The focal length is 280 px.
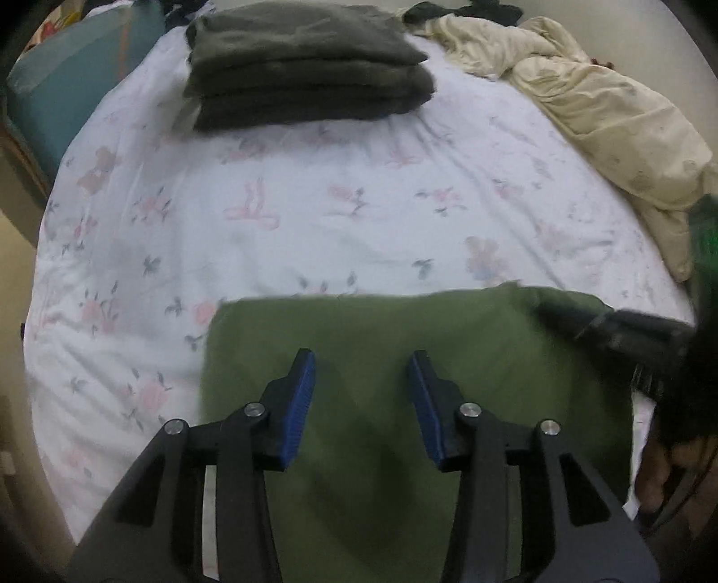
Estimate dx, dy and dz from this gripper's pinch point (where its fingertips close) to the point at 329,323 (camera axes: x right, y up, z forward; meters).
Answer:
(-0.015, 0.018, 0.001)

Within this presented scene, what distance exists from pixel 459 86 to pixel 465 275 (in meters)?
0.426

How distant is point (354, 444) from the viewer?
4.12 inches

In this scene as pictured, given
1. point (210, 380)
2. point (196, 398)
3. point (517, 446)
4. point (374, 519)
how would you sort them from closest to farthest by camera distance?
point (517, 446) → point (374, 519) → point (210, 380) → point (196, 398)

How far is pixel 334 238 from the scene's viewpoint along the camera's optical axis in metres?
0.218

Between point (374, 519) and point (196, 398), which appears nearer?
point (374, 519)

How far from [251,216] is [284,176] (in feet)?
0.184

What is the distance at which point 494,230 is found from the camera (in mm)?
258

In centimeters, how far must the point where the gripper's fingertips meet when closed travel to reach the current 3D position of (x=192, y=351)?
11.2

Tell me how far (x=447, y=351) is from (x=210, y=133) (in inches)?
12.37

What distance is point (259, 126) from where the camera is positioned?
26.2 centimetres

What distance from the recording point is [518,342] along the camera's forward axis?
0.421ft

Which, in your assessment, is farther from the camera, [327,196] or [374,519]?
[327,196]

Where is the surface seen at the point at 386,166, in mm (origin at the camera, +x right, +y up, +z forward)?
(28, 128, 270)

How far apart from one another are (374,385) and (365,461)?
0.116 ft

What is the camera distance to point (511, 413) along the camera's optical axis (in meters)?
0.111

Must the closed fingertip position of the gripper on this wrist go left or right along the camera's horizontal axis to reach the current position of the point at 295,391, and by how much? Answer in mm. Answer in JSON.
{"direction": "left", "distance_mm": 22}

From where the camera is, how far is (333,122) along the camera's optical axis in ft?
0.950

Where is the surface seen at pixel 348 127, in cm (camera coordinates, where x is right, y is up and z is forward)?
(-1.4, 19.2, 29.0)

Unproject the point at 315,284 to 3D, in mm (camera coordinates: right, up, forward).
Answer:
(-32, 2, 196)

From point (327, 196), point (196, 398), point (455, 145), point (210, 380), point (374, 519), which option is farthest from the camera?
point (455, 145)

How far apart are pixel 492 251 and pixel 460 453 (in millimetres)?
226

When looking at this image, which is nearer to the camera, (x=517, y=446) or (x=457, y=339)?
(x=517, y=446)

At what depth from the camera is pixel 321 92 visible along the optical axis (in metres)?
0.246

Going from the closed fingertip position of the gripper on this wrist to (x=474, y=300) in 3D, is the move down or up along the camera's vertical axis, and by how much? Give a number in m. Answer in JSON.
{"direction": "up", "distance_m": 0.028}

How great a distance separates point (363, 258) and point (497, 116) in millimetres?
406

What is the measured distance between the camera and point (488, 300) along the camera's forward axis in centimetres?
14.0
